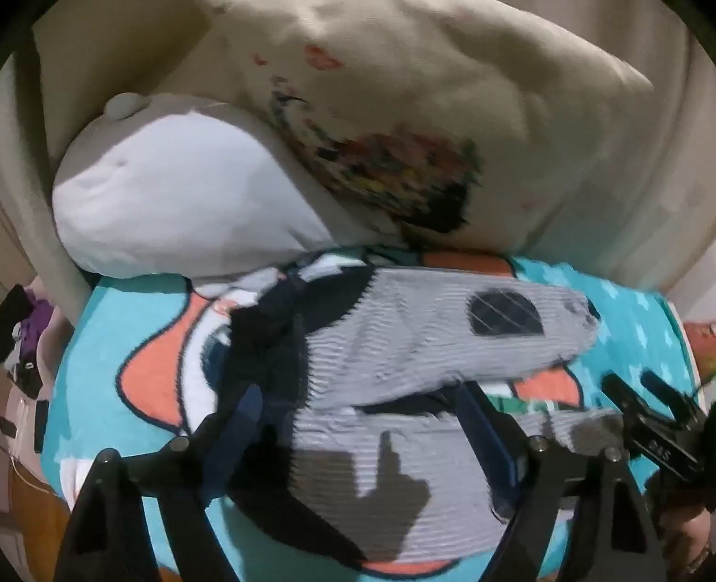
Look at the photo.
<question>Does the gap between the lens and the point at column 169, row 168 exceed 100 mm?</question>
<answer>yes</answer>
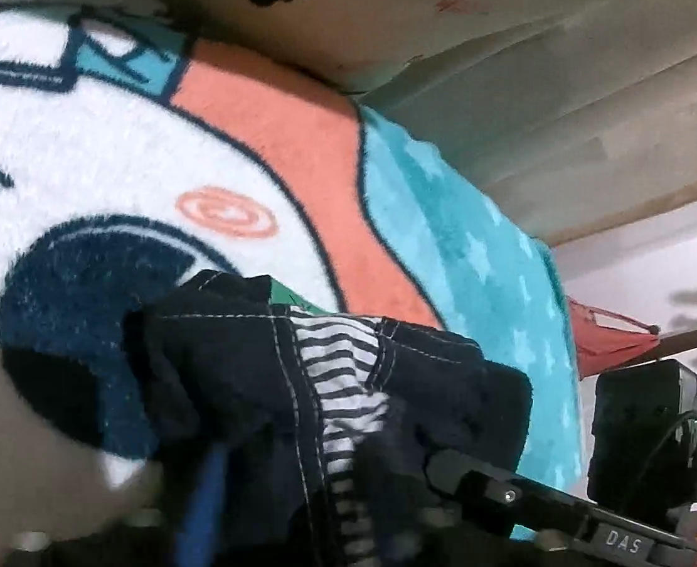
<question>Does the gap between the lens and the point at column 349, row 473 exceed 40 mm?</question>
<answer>yes</answer>
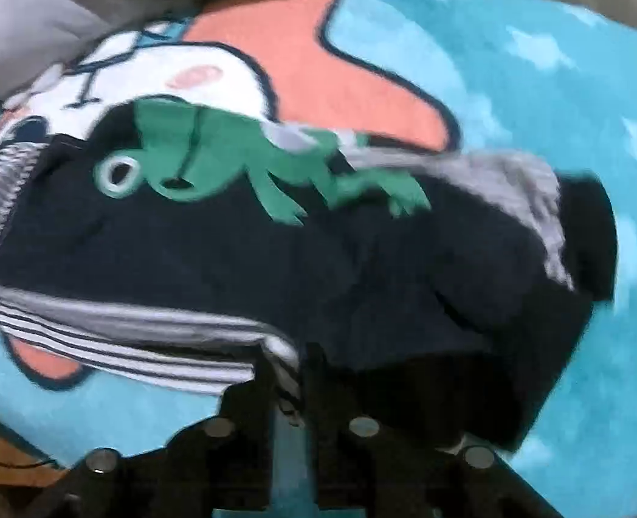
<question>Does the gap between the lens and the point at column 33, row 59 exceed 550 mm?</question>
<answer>no</answer>
